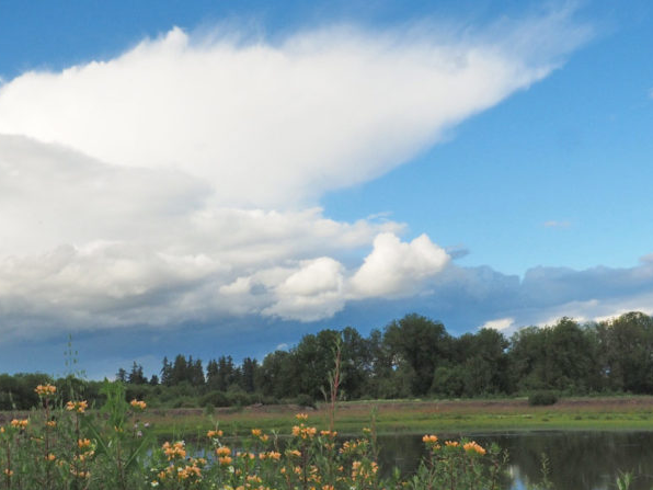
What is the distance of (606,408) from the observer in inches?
2130

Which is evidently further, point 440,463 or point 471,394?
point 471,394

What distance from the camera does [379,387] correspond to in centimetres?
7821

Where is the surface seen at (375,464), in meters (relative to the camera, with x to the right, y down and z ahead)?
(0.34, 1.57, 4.83)

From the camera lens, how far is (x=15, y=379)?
1011 inches

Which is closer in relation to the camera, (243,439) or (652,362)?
(243,439)

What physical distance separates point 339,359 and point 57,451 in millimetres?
2007

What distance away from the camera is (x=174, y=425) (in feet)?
17.1

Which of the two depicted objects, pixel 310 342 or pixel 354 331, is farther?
pixel 310 342

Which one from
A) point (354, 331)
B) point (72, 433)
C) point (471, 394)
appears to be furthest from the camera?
point (471, 394)

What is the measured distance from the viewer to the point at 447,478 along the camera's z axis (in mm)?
4640

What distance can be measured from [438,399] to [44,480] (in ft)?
210

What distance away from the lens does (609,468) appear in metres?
20.8

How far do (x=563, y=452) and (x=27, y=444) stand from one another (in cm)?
2528

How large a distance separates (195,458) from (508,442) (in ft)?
98.2

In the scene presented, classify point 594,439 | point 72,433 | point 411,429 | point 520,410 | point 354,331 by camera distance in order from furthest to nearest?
point 520,410, point 411,429, point 594,439, point 354,331, point 72,433

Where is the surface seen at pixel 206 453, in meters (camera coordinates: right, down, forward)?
(-0.90, 1.56, 4.93)

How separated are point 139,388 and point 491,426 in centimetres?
2312

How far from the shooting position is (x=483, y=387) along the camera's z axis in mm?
74614

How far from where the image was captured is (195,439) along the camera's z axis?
583 centimetres

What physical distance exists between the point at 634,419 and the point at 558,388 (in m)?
25.6

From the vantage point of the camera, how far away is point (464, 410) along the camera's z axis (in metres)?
56.2

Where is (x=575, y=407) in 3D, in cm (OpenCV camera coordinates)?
(1996, 1323, 5666)
